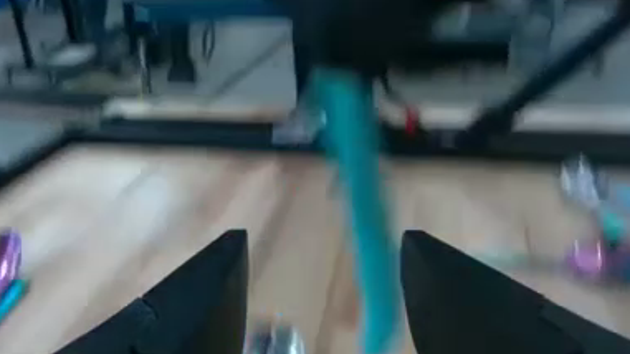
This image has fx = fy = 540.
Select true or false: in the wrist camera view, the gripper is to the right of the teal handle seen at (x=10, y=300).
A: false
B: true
B: true
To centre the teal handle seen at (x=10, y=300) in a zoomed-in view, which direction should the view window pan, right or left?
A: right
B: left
B: left
